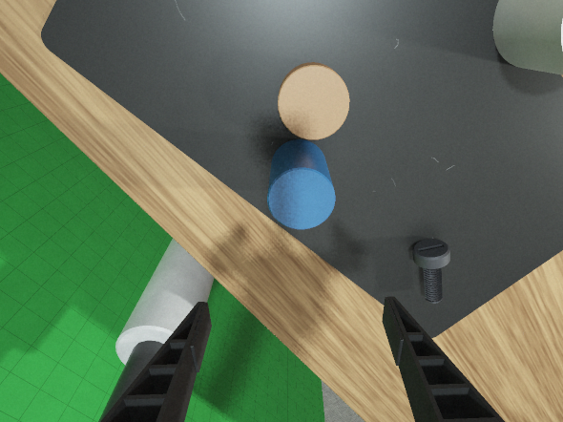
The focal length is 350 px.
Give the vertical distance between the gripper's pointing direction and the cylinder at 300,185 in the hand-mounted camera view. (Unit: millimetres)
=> up by 6
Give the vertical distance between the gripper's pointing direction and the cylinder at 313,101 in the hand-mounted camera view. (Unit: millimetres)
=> up by 59
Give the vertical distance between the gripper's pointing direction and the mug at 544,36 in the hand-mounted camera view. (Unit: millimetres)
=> up by 105
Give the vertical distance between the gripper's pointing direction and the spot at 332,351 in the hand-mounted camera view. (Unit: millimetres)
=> down by 268
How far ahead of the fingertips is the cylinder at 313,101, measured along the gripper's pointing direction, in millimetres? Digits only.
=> 185
